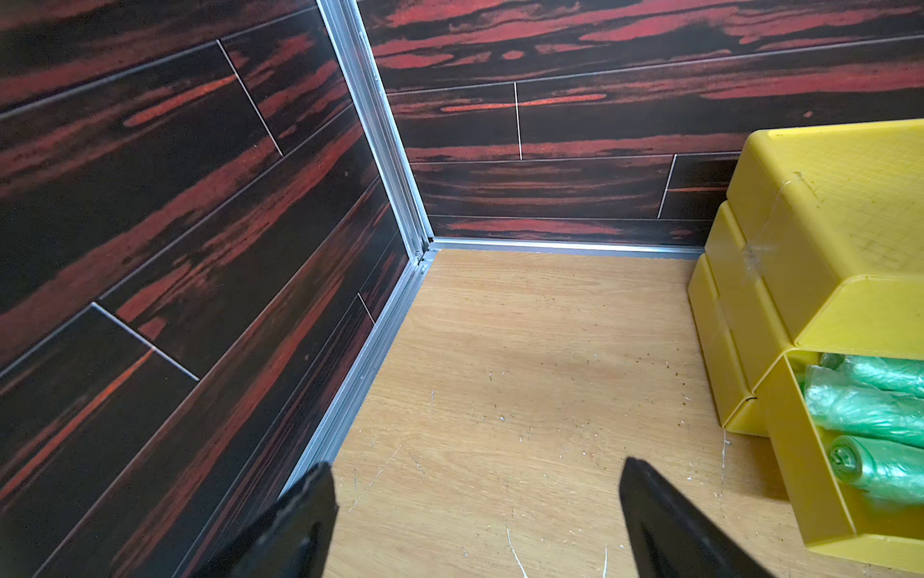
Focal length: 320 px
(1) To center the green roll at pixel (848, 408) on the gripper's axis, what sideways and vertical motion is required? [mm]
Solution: right 294 millimetres; down 101 millimetres
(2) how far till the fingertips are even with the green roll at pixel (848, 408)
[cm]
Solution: 12.5 centimetres
